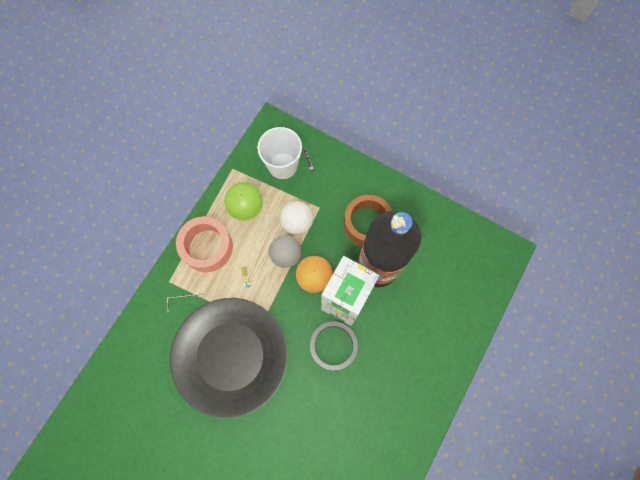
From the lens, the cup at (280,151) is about 1096 mm away.
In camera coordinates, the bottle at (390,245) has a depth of 779 mm.
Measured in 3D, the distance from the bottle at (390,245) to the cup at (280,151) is 425 mm.
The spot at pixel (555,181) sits 1746 mm from the camera.
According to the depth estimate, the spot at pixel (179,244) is 1002 mm from the camera.
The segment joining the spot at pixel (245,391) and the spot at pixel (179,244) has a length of 318 mm.
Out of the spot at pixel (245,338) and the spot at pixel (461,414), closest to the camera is the spot at pixel (245,338).
